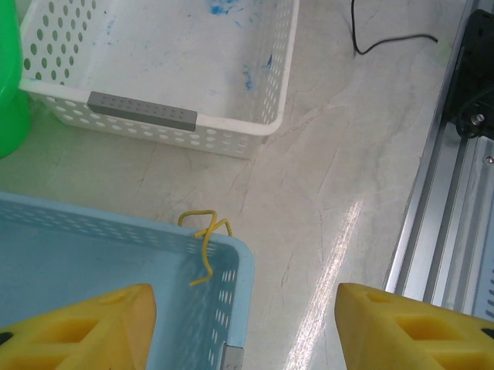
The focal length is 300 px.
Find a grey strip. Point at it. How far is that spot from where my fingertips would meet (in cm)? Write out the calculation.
Where the fingertips would meet: pixel (245, 300), depth ~ 9.3 cm
Grey strip: pixel (113, 105), depth ~ 22.0 cm
Forward = object depth - fingertip depth = 22.0 - 9.3 = 12.7 cm
Right of the fingertips ~ -9.5 cm
Down from the fingertips ~ -9.4 cm
Total distance = sqrt(forward**2 + right**2 + down**2) = sqrt(12.7**2 + (-9.5)**2 + (-9.4)**2) = 18.4 cm
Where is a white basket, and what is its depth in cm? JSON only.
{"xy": [213, 58], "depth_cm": 34.2}
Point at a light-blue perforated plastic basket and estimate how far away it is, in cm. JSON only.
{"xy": [65, 253], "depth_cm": 25.8}
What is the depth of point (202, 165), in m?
0.303
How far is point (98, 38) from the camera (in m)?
0.328
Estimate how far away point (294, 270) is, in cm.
28.4
